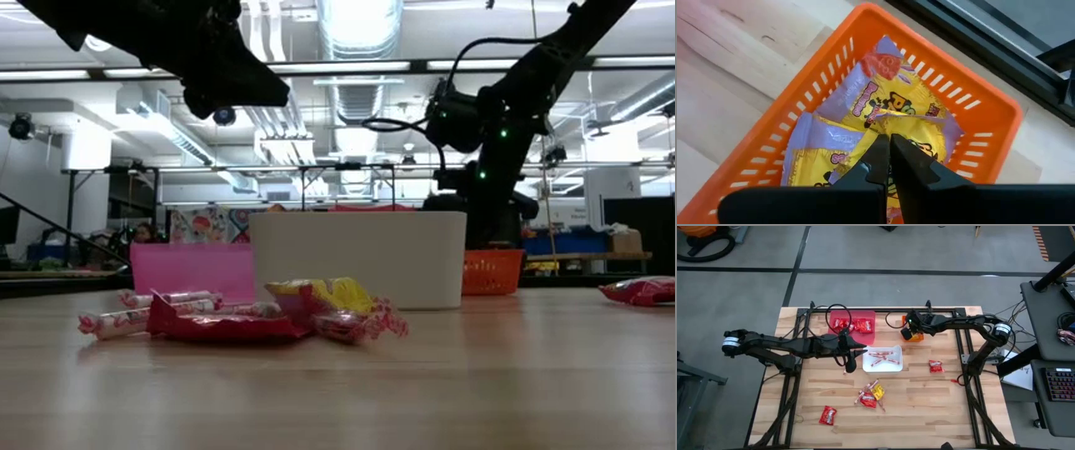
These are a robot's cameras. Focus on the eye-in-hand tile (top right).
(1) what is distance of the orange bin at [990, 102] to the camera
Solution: 4.7 inches
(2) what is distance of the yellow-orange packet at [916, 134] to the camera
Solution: 5.0 inches
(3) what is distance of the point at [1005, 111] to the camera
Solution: 4.5 inches
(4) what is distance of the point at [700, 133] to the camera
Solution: 5.4 inches
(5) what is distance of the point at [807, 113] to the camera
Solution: 4.5 inches
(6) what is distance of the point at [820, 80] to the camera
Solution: 4.5 inches
